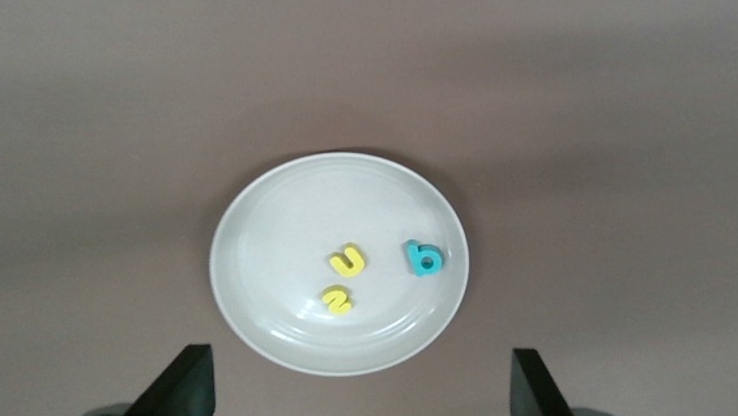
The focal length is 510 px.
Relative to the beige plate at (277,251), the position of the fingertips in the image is lower.
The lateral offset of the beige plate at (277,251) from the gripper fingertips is 8.4cm left.
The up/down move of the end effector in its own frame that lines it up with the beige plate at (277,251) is 2.9cm down.
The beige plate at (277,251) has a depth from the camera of 40.2cm.
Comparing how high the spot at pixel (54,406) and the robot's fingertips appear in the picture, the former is lower.
